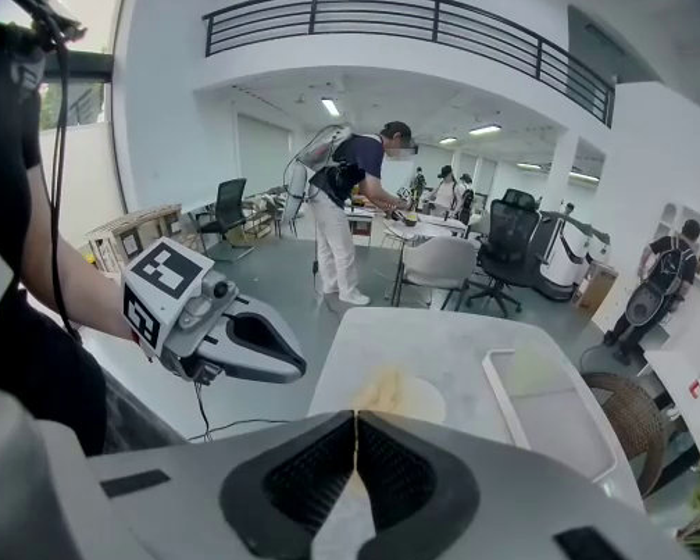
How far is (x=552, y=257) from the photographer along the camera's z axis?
1.968 m

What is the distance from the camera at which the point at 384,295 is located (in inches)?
74.24

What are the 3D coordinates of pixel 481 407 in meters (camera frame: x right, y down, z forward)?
(0.241, 0.230, 0.302)

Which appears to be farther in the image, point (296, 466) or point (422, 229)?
point (422, 229)

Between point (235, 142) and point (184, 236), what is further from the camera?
point (235, 142)

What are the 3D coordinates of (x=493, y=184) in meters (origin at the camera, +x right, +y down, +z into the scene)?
(3.165, -2.223, 3.983)

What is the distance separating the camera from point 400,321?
1.701 ft

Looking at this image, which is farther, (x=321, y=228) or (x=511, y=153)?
(x=511, y=153)

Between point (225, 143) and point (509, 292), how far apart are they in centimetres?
449.0

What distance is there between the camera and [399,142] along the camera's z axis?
1245 millimetres

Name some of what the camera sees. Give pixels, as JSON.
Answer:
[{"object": "cup", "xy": [417, 398]}, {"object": "sponge", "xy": [378, 392]}]

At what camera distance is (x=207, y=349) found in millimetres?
163

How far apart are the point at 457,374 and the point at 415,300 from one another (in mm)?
1537

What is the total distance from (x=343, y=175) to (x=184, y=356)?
50.17 inches

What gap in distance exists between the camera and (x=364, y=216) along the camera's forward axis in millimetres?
2854

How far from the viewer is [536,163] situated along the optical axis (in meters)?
3.282

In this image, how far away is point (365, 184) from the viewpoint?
1252mm

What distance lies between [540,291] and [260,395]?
3.243 m
